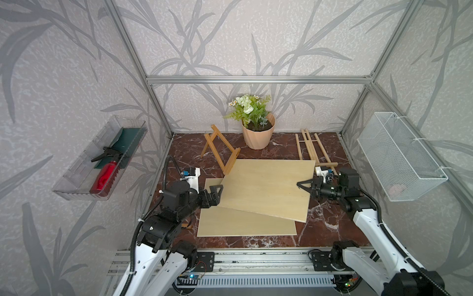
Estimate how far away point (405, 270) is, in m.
0.407
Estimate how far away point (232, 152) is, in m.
1.055
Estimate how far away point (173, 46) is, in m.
0.851
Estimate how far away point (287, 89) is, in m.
1.037
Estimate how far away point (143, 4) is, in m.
0.730
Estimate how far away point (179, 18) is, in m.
0.768
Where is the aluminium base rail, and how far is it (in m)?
(290, 269), 0.737 m
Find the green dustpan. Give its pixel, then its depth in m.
(129, 141), 0.694 m
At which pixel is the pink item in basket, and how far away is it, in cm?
(394, 189), 72.7 cm
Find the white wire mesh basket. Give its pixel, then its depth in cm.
(410, 173), 61.6 cm
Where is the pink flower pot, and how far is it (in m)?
(258, 136), 1.013 m
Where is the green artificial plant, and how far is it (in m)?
(250, 109), 0.922 m
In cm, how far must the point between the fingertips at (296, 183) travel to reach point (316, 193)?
9.5
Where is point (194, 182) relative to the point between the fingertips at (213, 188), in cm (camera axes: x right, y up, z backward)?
-4.5, 4.2, 9.1
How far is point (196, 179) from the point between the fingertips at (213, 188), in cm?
11.0
